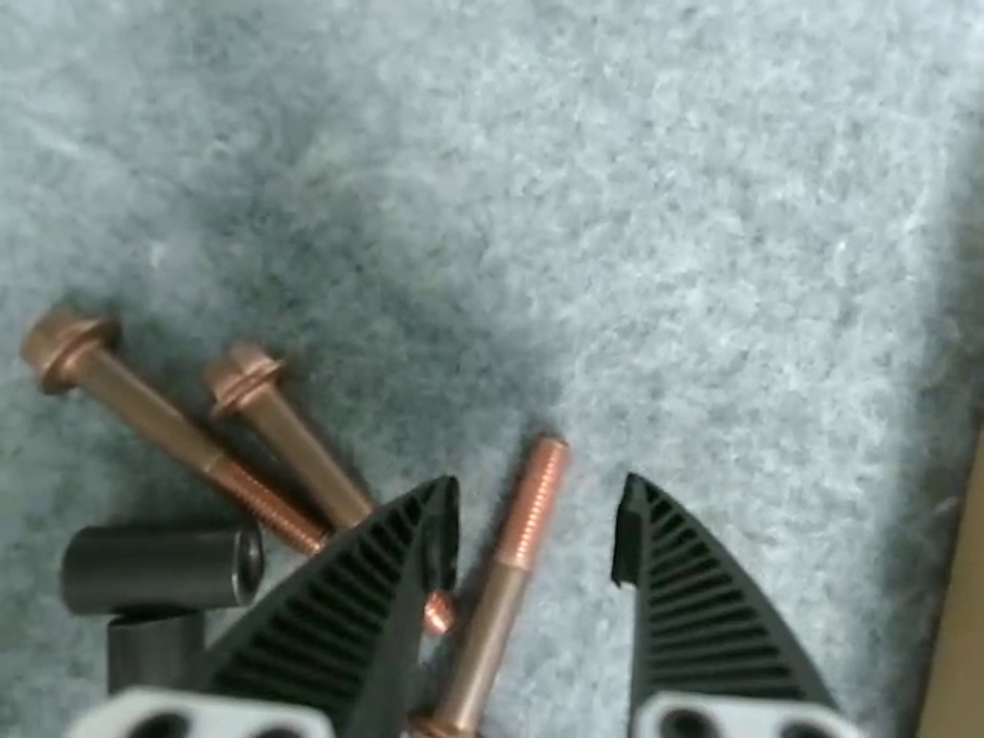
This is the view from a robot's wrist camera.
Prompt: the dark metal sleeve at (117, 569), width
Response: 1.5 centimetres

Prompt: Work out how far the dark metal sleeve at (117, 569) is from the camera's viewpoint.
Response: 13.3 centimetres

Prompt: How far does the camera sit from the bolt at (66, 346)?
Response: 14.0 centimetres

